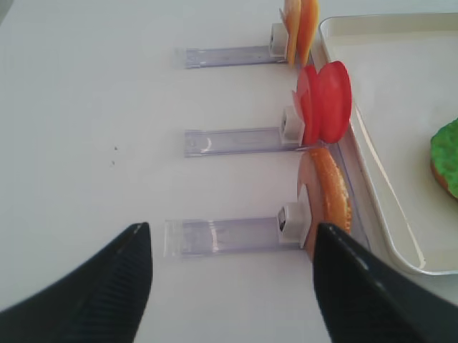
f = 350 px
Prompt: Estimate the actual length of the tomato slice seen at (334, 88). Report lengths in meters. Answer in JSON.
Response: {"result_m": 0.078}

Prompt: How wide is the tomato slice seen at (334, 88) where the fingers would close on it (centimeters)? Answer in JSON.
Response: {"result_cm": 2.8}

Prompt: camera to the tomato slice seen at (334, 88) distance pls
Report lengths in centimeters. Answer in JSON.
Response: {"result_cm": 33.0}

